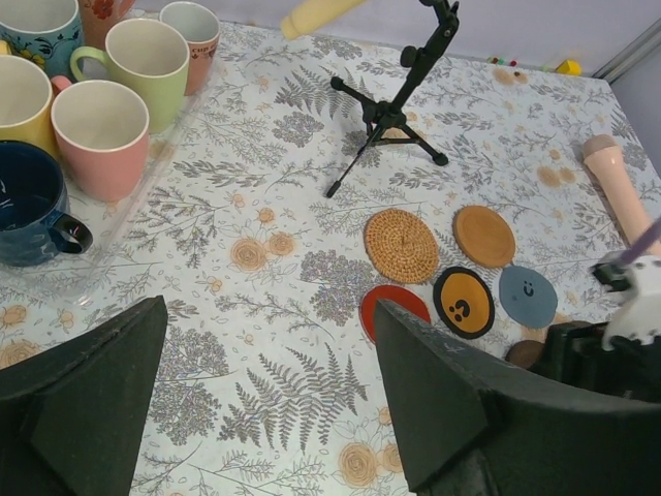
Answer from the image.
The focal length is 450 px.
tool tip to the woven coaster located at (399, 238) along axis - 28 cm
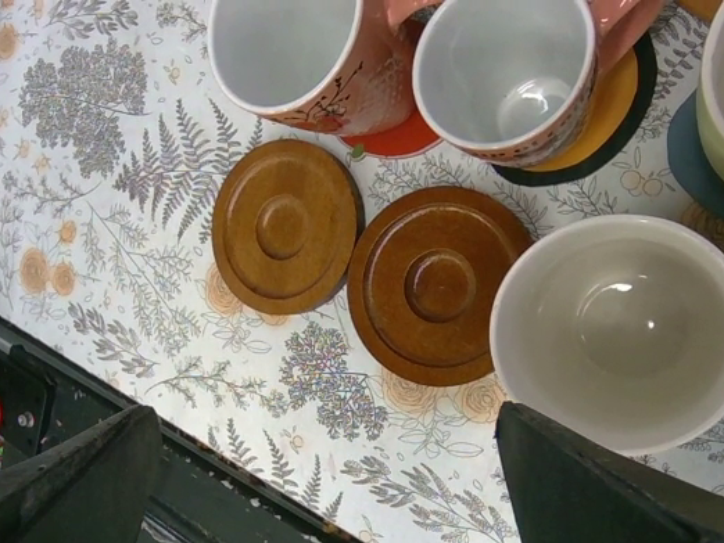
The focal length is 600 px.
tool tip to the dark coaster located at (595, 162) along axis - 17 cm
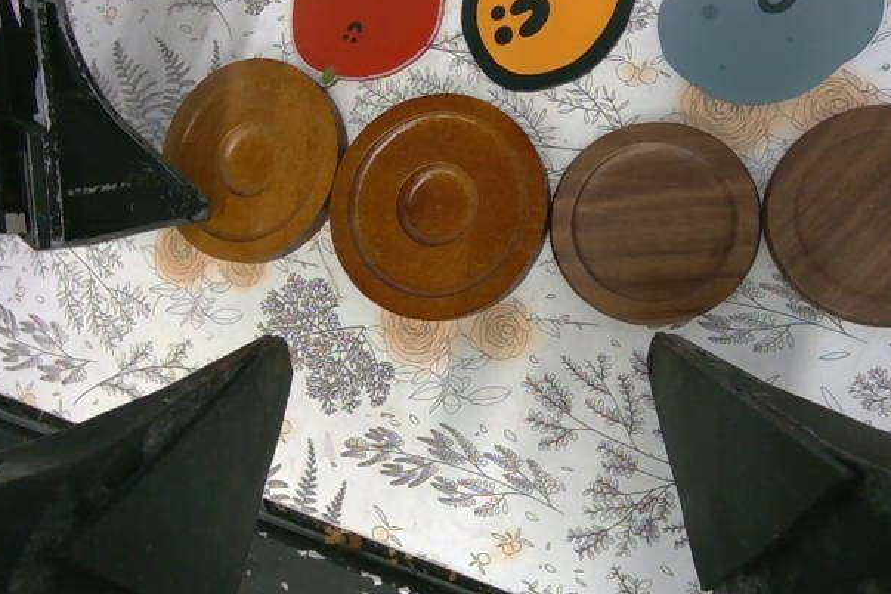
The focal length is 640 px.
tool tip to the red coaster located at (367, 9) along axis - 24 cm
